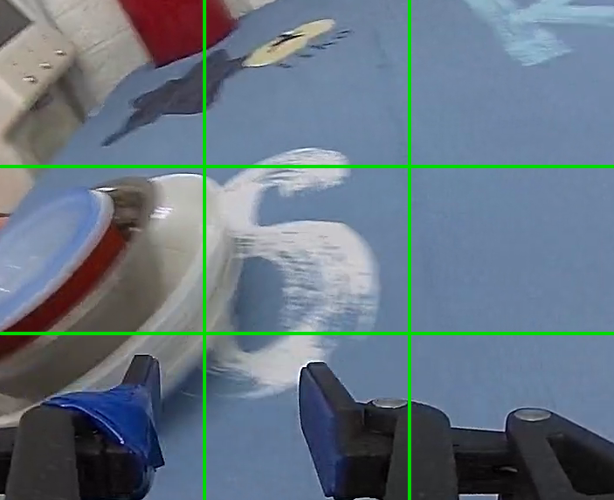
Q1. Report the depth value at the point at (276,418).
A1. 26 centimeters.

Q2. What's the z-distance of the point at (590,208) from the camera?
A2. 27 centimeters.

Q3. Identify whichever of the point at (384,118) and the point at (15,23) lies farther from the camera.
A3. The point at (15,23).

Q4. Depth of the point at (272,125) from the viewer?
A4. 51 centimeters.

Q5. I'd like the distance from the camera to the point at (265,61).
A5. 67 centimeters.

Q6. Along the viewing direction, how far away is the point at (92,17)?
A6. 96 centimeters.

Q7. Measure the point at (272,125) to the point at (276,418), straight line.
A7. 30 centimeters.

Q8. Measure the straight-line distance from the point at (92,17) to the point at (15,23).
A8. 13 centimeters.

